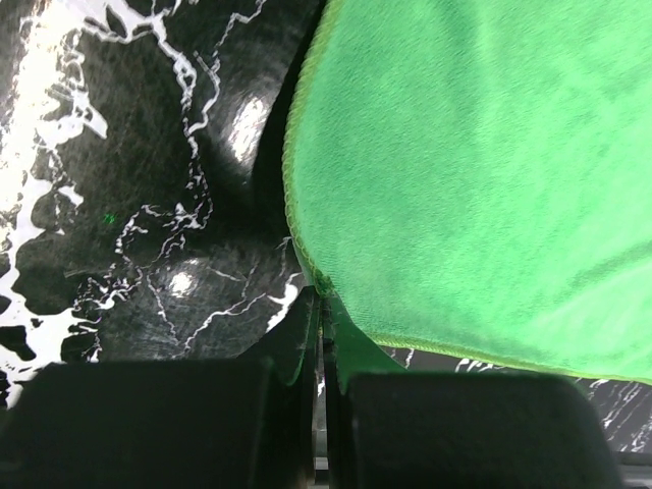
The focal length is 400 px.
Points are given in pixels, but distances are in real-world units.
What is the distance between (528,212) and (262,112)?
0.502 ft

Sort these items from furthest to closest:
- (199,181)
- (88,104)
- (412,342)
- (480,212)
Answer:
(412,342), (480,212), (199,181), (88,104)

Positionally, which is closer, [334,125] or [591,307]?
[334,125]

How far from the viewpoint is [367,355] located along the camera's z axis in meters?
0.09

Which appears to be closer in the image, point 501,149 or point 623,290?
point 501,149

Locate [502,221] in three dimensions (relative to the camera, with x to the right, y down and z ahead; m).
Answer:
(0.093, -0.014, 0.211)

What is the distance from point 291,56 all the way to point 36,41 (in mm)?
77

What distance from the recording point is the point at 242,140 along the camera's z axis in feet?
0.48

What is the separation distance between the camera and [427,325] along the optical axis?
223mm

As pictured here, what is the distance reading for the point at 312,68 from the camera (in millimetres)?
142

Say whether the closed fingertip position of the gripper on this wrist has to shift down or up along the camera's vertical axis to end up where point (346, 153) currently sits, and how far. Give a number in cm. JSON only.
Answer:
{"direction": "up", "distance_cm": 5.8}

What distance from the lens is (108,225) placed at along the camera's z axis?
142 millimetres

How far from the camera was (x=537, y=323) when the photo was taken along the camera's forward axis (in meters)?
0.26

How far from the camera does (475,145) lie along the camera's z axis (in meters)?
0.18

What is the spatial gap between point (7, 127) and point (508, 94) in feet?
0.63

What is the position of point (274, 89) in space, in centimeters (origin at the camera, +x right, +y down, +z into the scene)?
(-1.9, -5.8, 14.3)

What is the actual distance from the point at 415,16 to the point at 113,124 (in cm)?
11.5

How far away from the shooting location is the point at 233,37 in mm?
132

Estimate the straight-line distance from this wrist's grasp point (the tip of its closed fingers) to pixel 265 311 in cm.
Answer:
4.4

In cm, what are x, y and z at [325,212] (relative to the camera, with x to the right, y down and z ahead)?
(-0.1, -1.5, 17.1)

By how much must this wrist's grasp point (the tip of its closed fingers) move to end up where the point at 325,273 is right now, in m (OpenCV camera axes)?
(0.001, -0.008, 0.034)

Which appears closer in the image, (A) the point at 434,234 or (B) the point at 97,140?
(B) the point at 97,140

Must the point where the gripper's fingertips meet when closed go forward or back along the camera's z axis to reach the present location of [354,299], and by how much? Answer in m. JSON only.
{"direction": "forward", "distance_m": 0.047}

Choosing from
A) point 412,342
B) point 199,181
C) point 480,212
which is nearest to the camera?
point 199,181

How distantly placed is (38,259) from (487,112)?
190 mm

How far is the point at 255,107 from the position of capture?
0.471 ft
